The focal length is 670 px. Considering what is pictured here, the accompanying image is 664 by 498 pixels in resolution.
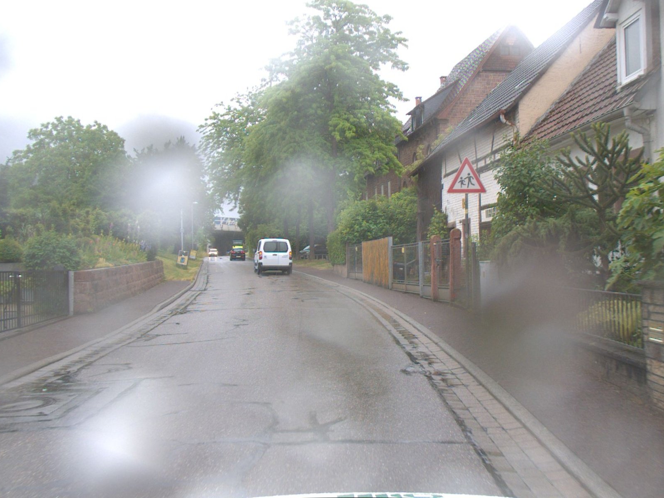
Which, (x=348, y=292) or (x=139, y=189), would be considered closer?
(x=348, y=292)

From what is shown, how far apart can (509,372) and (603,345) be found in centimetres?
108

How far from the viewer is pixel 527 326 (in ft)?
33.0

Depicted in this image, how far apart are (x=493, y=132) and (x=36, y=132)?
62264mm

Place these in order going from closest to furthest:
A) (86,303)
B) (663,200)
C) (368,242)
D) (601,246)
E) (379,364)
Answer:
(663,200) < (379,364) < (601,246) < (86,303) < (368,242)

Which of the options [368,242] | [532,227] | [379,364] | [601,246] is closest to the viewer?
[379,364]

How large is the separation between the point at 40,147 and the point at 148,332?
212 feet

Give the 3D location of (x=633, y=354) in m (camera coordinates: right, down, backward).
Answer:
(2.88, 0.96, -6.30)

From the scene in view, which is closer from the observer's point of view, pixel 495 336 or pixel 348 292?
pixel 495 336

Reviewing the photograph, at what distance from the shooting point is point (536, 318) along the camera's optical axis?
10.2 m

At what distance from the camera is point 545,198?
37.0 feet

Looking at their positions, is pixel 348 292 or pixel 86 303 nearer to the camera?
pixel 86 303

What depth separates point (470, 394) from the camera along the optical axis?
6.76 m

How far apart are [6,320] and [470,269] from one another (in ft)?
29.6

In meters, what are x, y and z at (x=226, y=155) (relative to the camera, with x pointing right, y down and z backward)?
(-9.89, -8.43, -63.51)

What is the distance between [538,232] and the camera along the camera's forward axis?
10048 millimetres

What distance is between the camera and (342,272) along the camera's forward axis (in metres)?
32.1

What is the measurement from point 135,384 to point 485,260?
6.17 m

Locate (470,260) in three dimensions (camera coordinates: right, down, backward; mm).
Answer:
(2948, 233, -14141)

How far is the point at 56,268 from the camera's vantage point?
15777 mm

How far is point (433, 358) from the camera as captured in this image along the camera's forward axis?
29.8 ft

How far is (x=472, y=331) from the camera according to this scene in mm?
11027

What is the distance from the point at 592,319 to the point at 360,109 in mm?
35111
